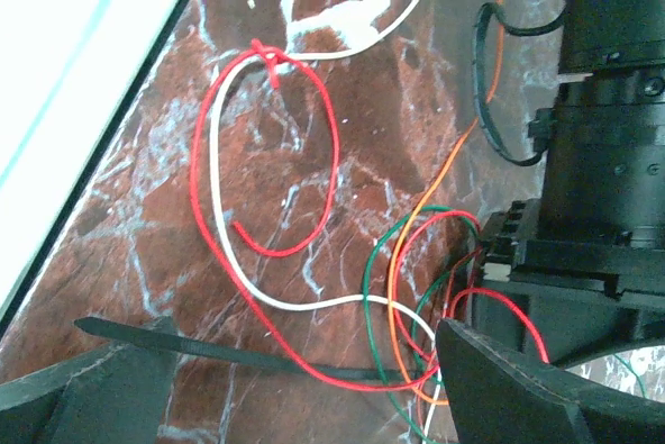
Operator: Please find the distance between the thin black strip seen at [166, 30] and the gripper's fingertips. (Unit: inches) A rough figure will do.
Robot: The fingertips are 4 inches from the thin black strip seen at [166, 30].
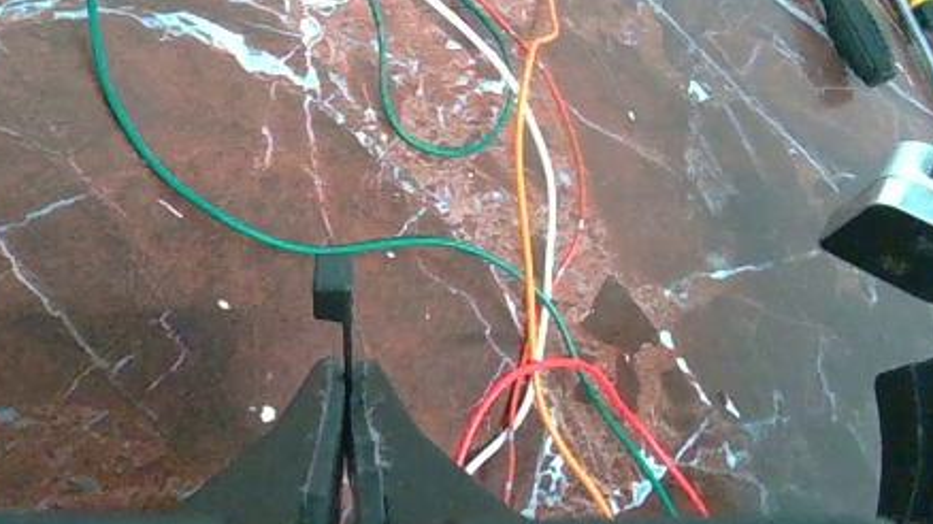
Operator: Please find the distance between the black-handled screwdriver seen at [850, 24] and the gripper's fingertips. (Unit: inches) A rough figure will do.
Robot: The fingertips are 15 inches from the black-handled screwdriver seen at [850, 24].
